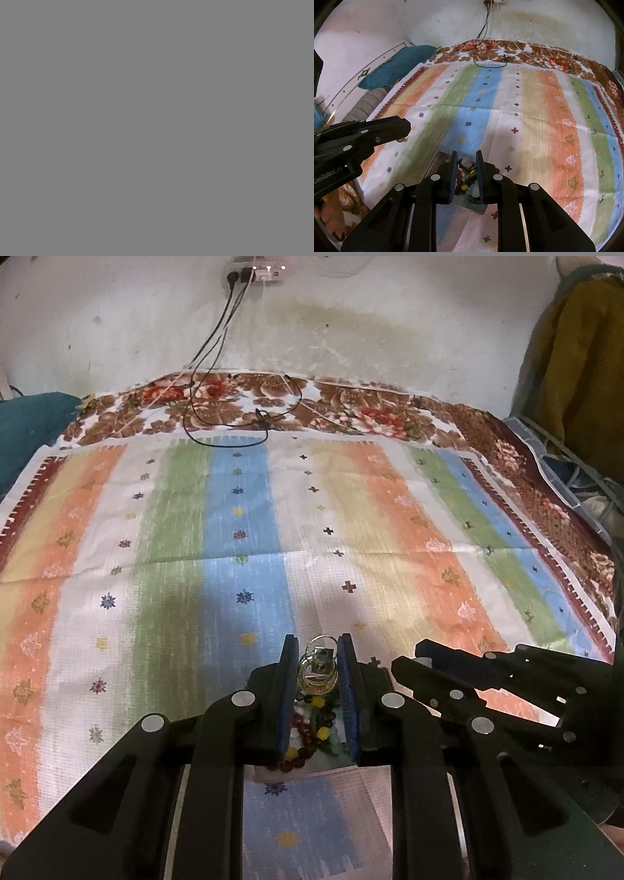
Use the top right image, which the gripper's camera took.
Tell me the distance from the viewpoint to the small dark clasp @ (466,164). About 11 cm.
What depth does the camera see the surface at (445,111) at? About 43 cm.
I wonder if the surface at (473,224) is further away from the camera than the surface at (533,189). Yes.
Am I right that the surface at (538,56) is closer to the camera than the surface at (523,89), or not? No.
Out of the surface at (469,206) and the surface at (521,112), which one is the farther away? The surface at (521,112).
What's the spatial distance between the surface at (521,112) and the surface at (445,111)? About 27 cm.
